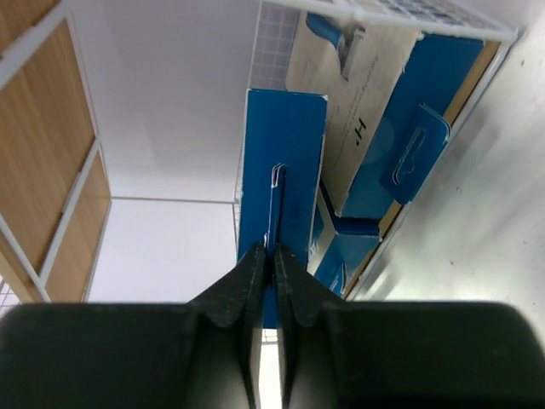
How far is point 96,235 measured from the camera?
361mm

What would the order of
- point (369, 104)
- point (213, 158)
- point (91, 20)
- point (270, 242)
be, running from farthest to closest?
point (213, 158) → point (91, 20) → point (369, 104) → point (270, 242)

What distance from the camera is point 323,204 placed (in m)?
0.234

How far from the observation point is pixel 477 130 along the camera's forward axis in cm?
16.5

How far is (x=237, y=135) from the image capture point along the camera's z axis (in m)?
0.410

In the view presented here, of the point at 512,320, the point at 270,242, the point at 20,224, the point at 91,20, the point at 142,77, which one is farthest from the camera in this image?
the point at 142,77

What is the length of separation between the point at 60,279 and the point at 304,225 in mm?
223

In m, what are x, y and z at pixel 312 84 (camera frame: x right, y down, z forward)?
(0.032, -0.093, 0.261)

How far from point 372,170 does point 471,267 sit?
7.0cm

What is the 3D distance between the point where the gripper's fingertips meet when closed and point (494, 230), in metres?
0.107

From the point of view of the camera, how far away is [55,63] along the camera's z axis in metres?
0.250

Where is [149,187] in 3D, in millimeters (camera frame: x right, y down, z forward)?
(-162, -22, 447)

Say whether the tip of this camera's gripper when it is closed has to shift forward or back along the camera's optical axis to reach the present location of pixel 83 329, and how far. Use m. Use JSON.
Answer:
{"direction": "back", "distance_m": 0.117}

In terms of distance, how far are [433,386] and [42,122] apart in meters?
0.276

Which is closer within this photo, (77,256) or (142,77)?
(77,256)

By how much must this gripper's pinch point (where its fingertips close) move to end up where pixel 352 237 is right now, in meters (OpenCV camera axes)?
(0.056, 0.003, 0.069)

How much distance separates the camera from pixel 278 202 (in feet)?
0.454

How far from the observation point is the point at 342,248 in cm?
22.6

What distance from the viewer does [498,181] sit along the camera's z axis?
15.3cm

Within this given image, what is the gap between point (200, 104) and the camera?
0.371 m

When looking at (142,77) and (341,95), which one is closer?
(341,95)

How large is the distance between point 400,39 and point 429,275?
130mm

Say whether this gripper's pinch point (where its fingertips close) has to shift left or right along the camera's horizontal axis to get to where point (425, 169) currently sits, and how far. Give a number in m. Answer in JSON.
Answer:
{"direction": "right", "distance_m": 0.078}

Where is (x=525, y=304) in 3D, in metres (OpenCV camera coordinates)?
(0.107, 0.043, 0.139)

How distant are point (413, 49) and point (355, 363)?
147 mm

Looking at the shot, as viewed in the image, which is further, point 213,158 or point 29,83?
point 213,158

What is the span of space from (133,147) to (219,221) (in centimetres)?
14.0
